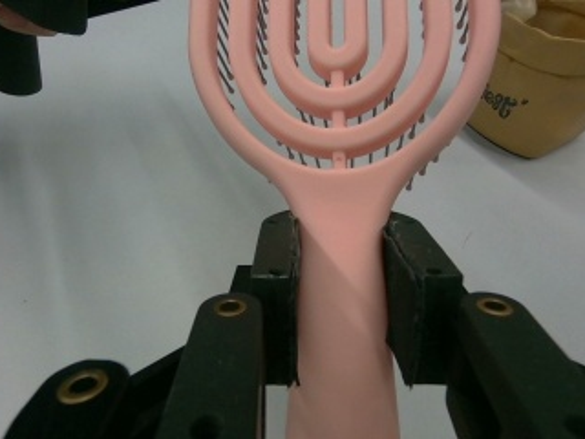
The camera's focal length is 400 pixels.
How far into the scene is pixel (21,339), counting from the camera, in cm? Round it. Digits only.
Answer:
20
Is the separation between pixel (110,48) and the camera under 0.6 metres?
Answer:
Yes
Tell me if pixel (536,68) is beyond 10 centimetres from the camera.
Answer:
Yes
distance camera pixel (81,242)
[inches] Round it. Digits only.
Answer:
9
